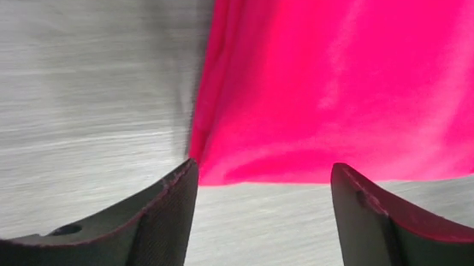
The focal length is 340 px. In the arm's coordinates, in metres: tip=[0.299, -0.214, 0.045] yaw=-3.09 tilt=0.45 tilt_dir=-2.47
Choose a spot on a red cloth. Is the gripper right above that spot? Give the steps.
Red cloth: pixel (379, 46)
Where the gripper would land: (253, 142)
Gap right in the picture ~ 0.064 m
Gap up in the picture ~ 0.040 m
Picture right, in the arm's axes = (cos(yaw), sin(yaw)) = (cos(-3.09), sin(-3.09)) = (-0.999, -0.052)
Picture up, in the arm's axes = (-sin(yaw), cos(yaw)) = (0.052, -0.999)
Move = gap right * picture right + gap up * picture up = 0.064 * (-0.999, -0.052) + 0.040 * (0.052, -0.999) = (-0.062, -0.043) m
Target = tip + move = (0.299, -0.214) + (-0.062, -0.043) = (0.237, -0.257) m
Distance to move = sqrt((-0.062)**2 + (-0.043)**2) = 0.075 m
Lined up (within 0.02 m)? 0.075 >= 0.02, so no
